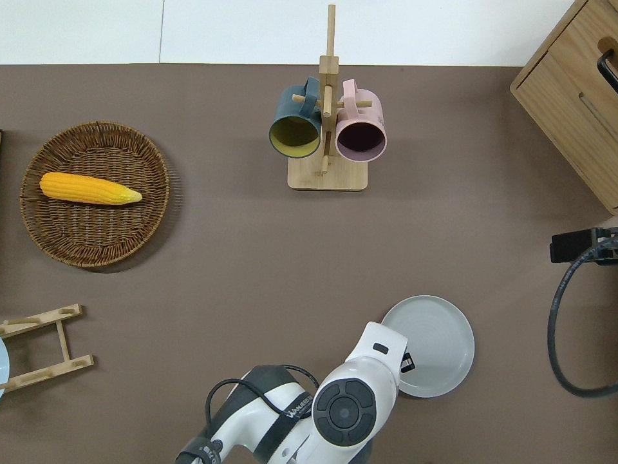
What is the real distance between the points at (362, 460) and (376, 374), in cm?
9.7
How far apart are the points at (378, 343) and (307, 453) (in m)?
0.18
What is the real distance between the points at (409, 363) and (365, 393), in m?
0.26
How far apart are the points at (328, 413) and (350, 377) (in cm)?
4.4
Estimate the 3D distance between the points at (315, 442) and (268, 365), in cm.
12.5
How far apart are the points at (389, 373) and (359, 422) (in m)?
0.13
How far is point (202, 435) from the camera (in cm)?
48.6
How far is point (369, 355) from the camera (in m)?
0.62
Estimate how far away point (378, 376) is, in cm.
53.9
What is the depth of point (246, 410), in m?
0.53
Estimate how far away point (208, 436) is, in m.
0.49
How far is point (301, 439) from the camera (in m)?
0.52
